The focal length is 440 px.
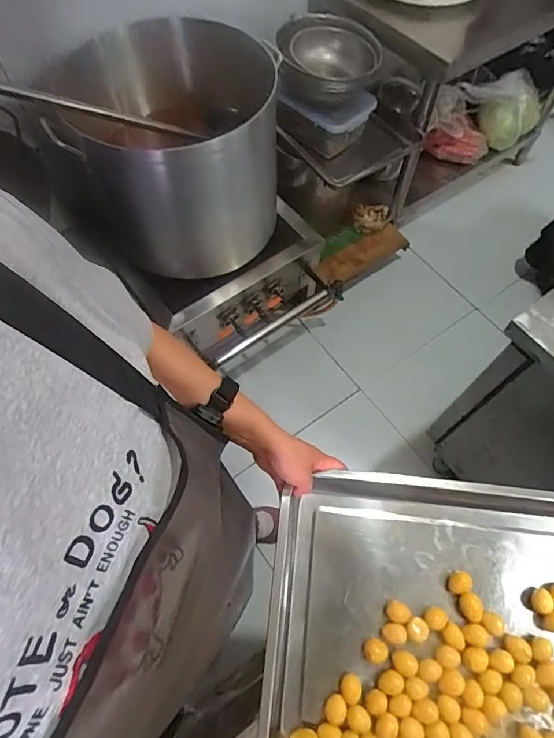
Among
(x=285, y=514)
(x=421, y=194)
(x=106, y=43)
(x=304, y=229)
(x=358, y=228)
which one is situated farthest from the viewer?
(x=421, y=194)

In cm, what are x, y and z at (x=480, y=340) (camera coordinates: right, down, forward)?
(80.1, -11.2, 173.1)

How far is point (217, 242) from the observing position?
1270 millimetres

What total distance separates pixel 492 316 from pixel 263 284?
0.942 m

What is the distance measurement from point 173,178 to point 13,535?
1.057 metres

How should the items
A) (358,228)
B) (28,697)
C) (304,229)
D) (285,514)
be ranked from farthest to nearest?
(358,228) → (304,229) → (285,514) → (28,697)

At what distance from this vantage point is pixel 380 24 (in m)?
1.311

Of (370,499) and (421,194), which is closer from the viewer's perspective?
(370,499)

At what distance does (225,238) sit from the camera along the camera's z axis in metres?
1.278

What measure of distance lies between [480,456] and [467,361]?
0.652 meters

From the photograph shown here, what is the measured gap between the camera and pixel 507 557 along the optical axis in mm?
597

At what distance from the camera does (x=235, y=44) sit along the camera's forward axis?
114.0 centimetres

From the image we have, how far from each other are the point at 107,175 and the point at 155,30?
0.436 m

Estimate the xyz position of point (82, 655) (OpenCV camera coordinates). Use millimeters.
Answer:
(-107, 159, 244)

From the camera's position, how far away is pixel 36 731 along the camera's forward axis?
221 mm

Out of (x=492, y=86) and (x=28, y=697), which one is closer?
(x=28, y=697)

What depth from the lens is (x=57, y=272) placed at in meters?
0.271

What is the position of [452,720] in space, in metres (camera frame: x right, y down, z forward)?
(0.205, 0.411, 0.514)

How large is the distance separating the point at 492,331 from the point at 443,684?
4.770ft

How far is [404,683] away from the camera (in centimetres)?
52.8

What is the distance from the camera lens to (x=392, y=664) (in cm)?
54.0

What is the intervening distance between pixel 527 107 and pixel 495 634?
7.049ft

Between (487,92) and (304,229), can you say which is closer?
(304,229)
